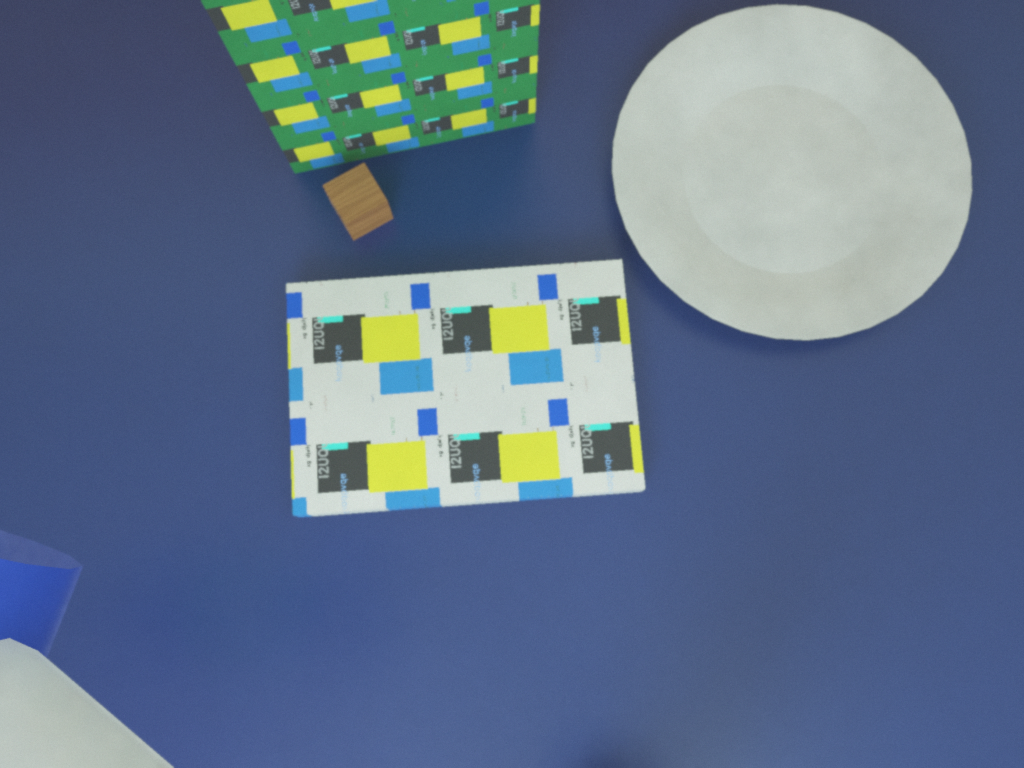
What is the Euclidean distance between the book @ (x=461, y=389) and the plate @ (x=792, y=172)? 30.3 cm.
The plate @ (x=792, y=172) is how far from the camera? 73.2 cm.
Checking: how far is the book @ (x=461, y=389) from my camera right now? 68.2 cm.
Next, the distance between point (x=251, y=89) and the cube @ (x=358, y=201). 11.5 cm.
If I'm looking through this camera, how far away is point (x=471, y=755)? 65.2 cm.
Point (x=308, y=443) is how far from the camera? 67.5 cm.
